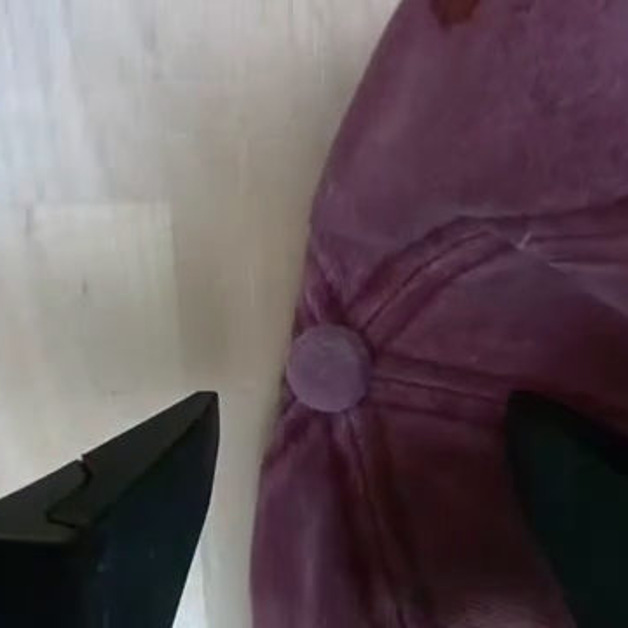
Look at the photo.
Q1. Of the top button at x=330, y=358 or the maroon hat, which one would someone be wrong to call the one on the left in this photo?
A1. the maroon hat

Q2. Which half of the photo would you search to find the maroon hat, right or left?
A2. right

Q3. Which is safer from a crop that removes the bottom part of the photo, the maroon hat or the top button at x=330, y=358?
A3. the maroon hat

